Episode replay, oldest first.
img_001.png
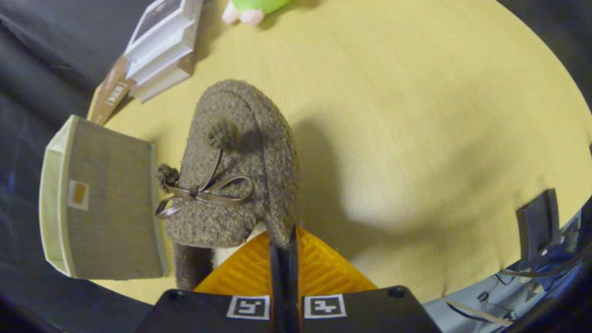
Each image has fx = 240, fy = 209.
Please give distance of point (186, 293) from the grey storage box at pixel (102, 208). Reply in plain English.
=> ~27.9 centimeters
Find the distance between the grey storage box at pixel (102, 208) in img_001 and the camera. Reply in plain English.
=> Estimated at 24.5 centimeters.
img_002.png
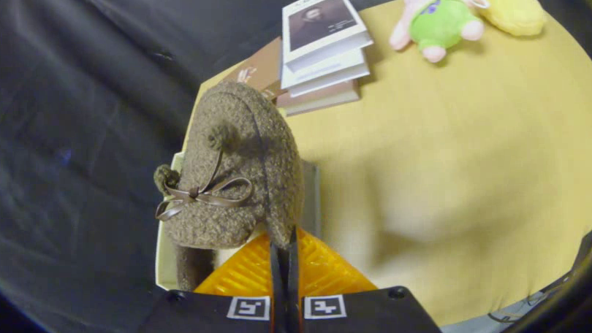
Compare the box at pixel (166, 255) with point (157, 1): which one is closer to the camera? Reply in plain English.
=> The closer one is the box at pixel (166, 255).
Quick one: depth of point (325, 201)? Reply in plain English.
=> It's about 39.7 centimeters away.
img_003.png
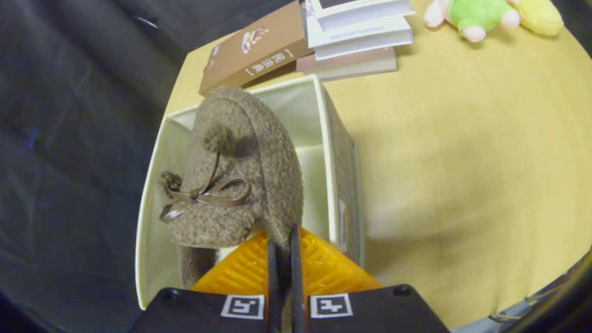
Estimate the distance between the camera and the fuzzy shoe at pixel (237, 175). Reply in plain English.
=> About 13.6 centimeters from the camera.
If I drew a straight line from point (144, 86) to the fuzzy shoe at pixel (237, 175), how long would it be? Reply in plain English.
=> Somewhere around 74.2 centimeters.
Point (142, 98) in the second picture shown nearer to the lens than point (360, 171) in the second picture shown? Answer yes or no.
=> no
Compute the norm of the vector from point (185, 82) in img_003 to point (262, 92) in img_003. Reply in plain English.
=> Around 51.4 centimeters, point to point.
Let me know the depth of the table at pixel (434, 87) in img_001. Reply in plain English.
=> I'd say 23.8 centimeters.
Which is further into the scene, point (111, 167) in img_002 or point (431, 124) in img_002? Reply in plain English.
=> Point (111, 167) in img_002 is deeper.
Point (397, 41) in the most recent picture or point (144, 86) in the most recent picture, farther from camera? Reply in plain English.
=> Probably point (144, 86) in the most recent picture.
